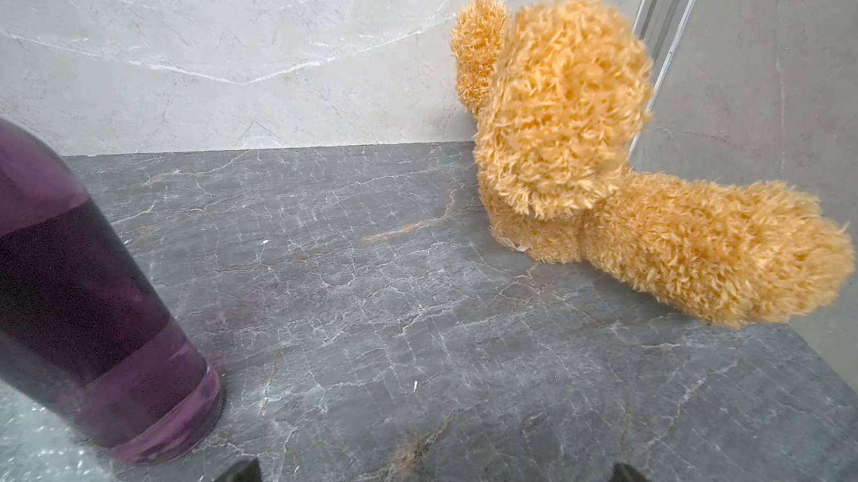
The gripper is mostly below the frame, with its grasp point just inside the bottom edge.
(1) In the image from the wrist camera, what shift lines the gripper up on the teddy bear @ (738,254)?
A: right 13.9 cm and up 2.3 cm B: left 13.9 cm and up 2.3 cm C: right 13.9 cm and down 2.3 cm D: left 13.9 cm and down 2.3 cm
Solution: A
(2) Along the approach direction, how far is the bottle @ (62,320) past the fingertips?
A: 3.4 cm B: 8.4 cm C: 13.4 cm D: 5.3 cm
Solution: A
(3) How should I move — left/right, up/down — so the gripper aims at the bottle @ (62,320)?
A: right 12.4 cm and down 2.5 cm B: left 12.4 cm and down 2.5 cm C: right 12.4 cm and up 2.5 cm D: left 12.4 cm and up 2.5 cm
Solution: D
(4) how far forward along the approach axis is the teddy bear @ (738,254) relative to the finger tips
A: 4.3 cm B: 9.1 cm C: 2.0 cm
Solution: B
